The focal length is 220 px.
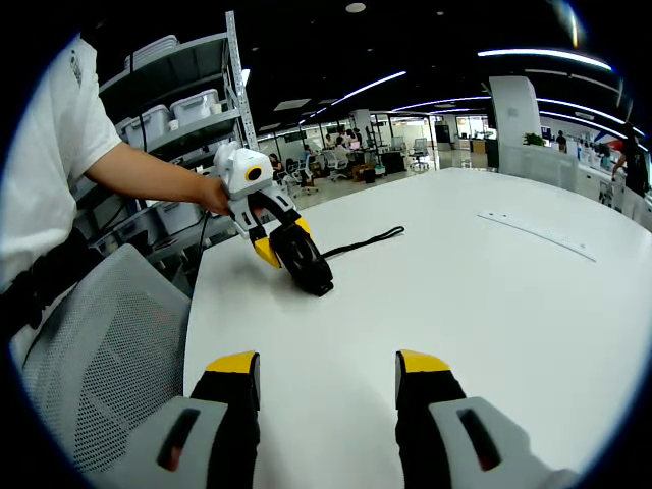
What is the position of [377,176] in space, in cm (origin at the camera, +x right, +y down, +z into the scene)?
(106.6, -170.3, 453.6)

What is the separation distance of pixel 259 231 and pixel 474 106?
6.839 m

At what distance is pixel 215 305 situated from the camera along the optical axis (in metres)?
0.299

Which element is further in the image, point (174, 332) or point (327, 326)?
point (174, 332)

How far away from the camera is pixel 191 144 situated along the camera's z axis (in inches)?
39.10

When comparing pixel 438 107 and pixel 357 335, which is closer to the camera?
pixel 357 335

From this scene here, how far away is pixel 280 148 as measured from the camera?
5393mm

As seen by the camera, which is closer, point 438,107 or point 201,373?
point 201,373

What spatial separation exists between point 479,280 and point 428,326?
10.3 centimetres

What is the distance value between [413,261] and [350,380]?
19.7 cm

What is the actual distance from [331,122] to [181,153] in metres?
5.385

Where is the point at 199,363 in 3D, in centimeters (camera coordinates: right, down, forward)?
(-15.4, 13.0, 19.5)

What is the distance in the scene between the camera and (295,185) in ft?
15.031

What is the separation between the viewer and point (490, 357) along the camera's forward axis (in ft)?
0.436

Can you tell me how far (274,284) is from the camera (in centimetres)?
32.0

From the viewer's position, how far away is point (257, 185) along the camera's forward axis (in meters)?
0.314

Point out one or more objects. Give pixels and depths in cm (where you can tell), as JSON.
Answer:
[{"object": "clamped tape measure", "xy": [306, 266], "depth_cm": 26.5}, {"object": "strip", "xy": [535, 230]}]

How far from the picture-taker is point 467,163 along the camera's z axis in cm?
430.7
